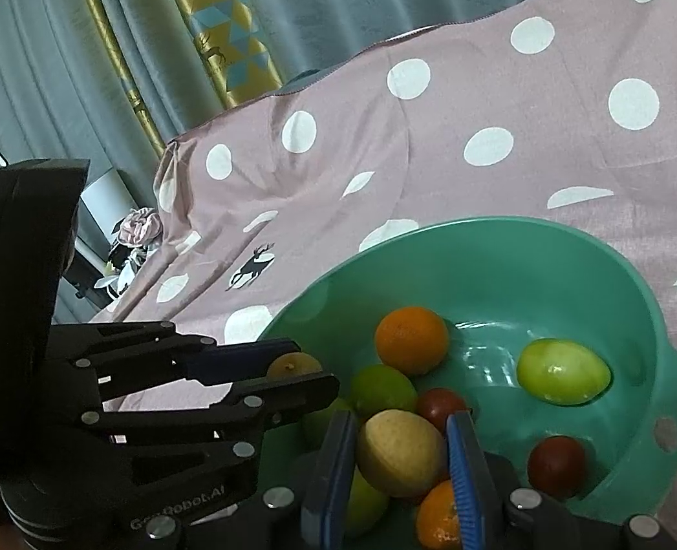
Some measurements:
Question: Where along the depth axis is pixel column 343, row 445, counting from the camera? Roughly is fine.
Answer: That's 97 mm.

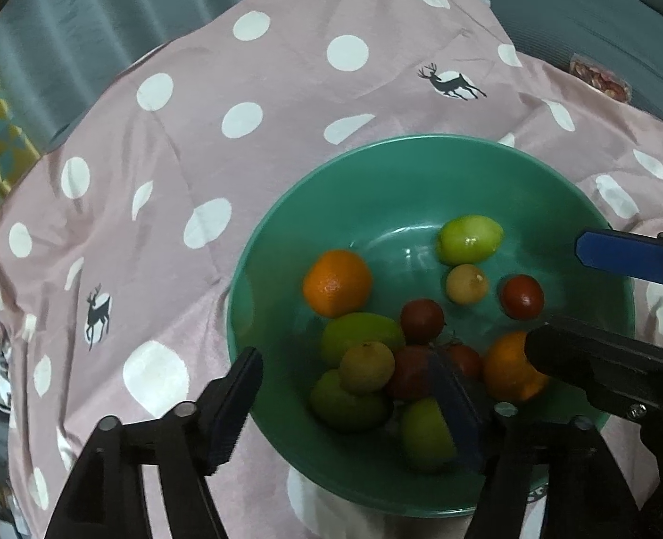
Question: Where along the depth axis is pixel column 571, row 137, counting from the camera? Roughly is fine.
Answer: That's 263 mm.

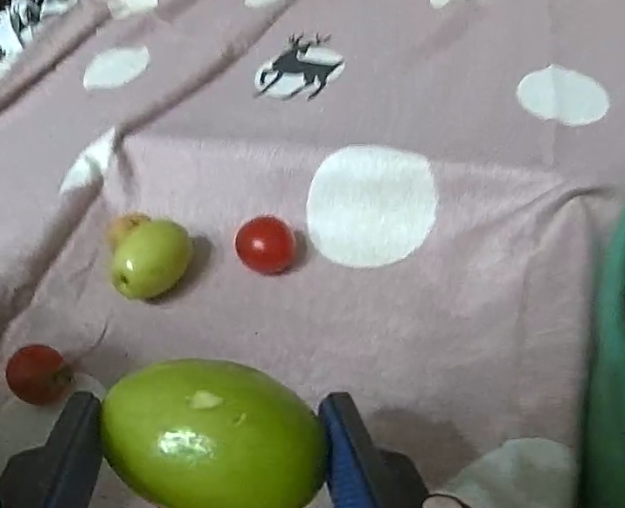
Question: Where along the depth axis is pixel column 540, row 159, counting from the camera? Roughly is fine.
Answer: That's 294 mm.

